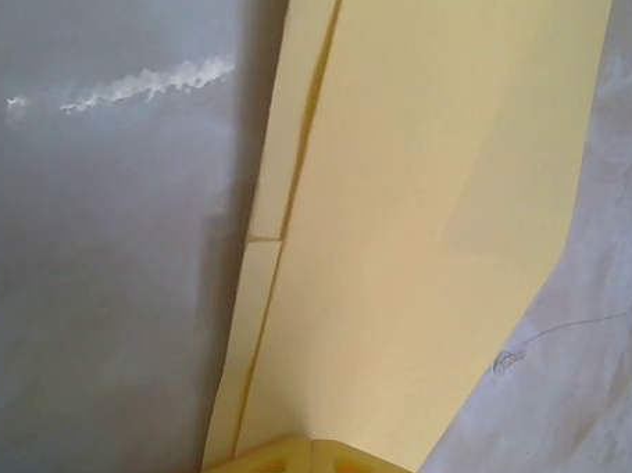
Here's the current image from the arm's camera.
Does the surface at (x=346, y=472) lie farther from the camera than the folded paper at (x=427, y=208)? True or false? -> false
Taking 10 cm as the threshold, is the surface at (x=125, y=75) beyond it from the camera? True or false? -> false
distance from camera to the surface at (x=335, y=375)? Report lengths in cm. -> 9.4 cm
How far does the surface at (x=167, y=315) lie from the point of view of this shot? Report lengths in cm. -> 7.2 cm
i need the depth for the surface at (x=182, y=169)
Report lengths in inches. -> 2.7 in
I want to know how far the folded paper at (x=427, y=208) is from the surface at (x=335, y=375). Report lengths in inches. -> 1.4 in
